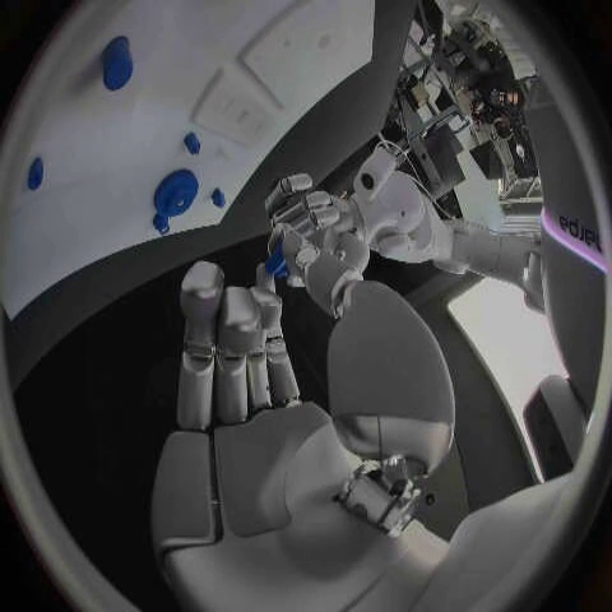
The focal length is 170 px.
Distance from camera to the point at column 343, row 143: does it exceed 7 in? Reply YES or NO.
YES

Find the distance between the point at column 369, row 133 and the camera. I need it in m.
Maybe 0.456 m.

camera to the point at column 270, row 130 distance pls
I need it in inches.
Depth: 8.0 in.

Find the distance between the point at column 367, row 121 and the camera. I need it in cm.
Roughly 37.3 cm.

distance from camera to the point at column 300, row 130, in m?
The point at column 300, row 130 sits about 0.262 m away.

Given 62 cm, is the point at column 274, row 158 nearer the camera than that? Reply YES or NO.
YES

